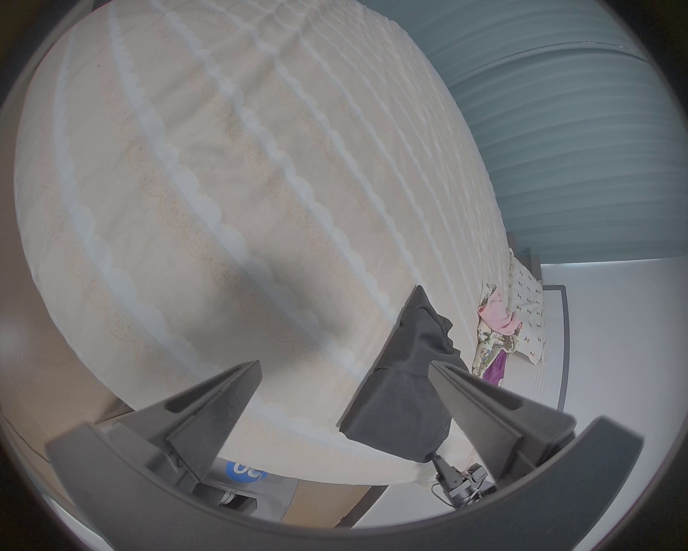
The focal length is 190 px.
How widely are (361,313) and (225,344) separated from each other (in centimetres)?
12.8

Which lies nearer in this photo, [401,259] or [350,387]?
[350,387]

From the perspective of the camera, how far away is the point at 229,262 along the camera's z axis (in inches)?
4.60

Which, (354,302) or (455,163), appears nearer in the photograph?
(354,302)

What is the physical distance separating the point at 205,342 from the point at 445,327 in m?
0.30

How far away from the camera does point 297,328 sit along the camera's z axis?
147 millimetres

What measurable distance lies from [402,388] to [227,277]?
214 millimetres

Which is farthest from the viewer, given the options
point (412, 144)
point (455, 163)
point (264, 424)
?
point (455, 163)

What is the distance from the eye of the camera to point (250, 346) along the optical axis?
12.3 centimetres

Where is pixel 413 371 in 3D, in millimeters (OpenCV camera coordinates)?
(83, 112, 197)

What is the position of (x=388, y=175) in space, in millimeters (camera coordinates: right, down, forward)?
(61, -136, 228)

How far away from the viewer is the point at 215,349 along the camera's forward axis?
10.7 centimetres

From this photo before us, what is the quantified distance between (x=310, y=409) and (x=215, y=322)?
0.374 ft

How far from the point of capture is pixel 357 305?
187mm

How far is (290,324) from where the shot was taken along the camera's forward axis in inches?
5.64

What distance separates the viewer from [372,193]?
207 millimetres

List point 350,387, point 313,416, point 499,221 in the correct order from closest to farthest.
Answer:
point 313,416 < point 350,387 < point 499,221

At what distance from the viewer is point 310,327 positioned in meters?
0.15

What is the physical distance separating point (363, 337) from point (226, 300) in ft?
0.45

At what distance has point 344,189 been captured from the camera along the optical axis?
0.18 metres

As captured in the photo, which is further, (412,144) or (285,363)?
(412,144)

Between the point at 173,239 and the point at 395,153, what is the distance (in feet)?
0.95

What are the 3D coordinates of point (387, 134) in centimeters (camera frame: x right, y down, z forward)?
(6.6, -21.2, 23.3)
